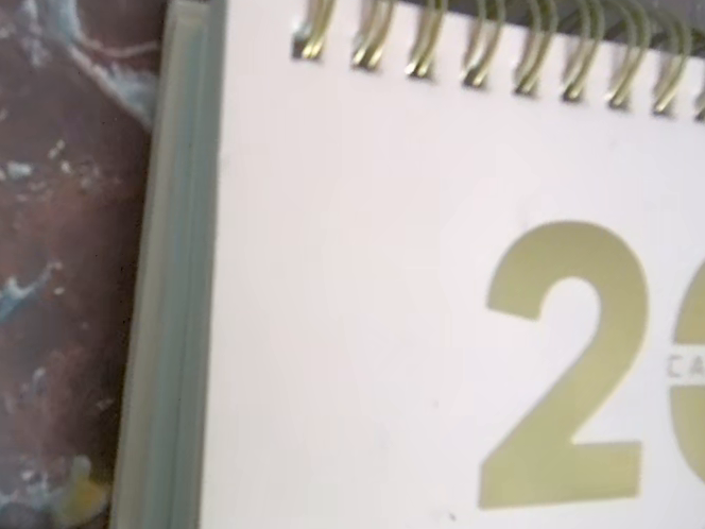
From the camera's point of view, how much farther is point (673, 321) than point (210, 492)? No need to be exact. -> 0.05 m
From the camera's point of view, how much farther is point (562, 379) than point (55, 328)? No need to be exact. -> 0.04 m
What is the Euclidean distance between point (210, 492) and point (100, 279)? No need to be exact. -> 0.03 m
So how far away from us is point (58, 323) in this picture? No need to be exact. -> 0.08 m
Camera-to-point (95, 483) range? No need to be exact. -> 0.09 m
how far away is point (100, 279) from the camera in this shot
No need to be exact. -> 0.08 m
